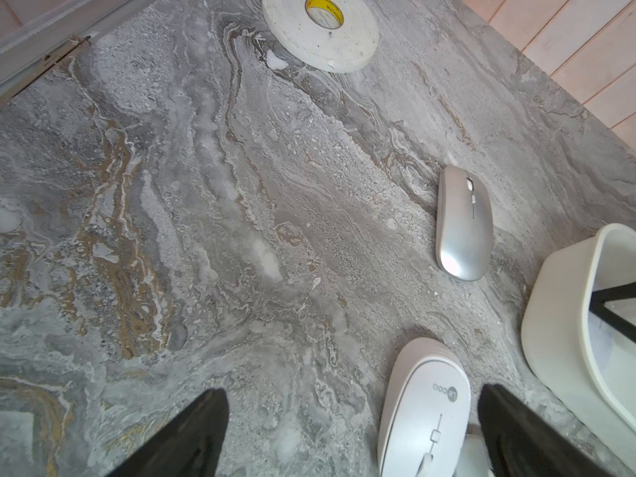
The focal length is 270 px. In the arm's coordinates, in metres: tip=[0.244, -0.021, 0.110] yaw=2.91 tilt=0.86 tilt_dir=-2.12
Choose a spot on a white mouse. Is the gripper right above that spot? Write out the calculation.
White mouse: pixel (427, 403)
Where the gripper would land: (303, 370)
Error right in the picture: about 0.077 m
Error up in the picture: about -0.019 m
Picture right, in the arm's axes = (cos(yaw), sin(yaw)) = (cos(2.91), sin(2.91)) = (-0.973, 0.230)
Picture up, in the arm's axes = (-sin(yaw), cos(yaw)) = (-0.230, -0.973)
Move = error right * picture right + error up * picture up = 0.077 * (-0.973, 0.230) + (-0.019) * (-0.230, -0.973) = (-0.071, 0.036) m
Goal = tip + move = (0.244, -0.021) + (-0.071, 0.036) = (0.173, 0.015) m
Distance to move = sqrt((-0.071)^2 + 0.036^2) = 0.080 m
Lined up (within 0.02 m)? 0.080 >= 0.02, so no
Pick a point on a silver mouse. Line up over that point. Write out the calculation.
Silver mouse: pixel (464, 212)
Where the gripper would land: (303, 370)
Error right in the picture: about 0.134 m
Error up in the picture: about 0.121 m
Picture right, in the arm's axes = (cos(yaw), sin(yaw)) = (cos(2.91), sin(2.91)) = (-0.973, 0.230)
Picture up, in the arm's axes = (-sin(yaw), cos(yaw)) = (-0.230, -0.973)
Move = error right * picture right + error up * picture up = 0.134 * (-0.973, 0.230) + 0.121 * (-0.230, -0.973) = (-0.158, -0.087) m
Goal = tip + move = (0.244, -0.021) + (-0.158, -0.087) = (0.086, -0.108) m
Distance to move = sqrt((-0.158)^2 + (-0.087)^2) = 0.180 m
Already lined up (within 0.02 m)? 0.180 >= 0.02, so no
